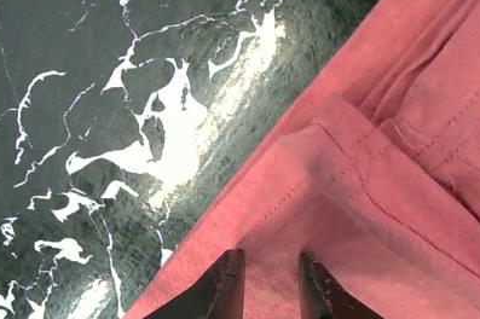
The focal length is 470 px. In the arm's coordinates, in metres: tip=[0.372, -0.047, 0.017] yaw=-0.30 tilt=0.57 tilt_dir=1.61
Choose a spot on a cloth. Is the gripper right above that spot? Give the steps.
Cloth: at (463, 166)
Spot straight below the gripper: (271, 265)
Offset right in the picture ≈ 0.052 m
Offset up in the picture ≈ 0.038 m
Picture right, in the arm's axes = (cos(yaw), sin(yaw)) = (cos(-0.30), sin(-0.30)) = (0.955, -0.296)
Picture up, in the arm's axes = (-sin(yaw), cos(yaw)) = (0.296, 0.955)
Move = offset right × picture right + offset up × picture up = 0.052 × (0.955, -0.296) + 0.038 × (0.296, 0.955) = (0.061, 0.021) m
Goal = tip + move = (0.372, -0.047) + (0.061, 0.021) = (0.433, -0.026) m
Distance to move = √(0.061² + 0.021²) = 0.065 m
Lined up (within 0.02 m)? 0.065 ≥ 0.02, so no
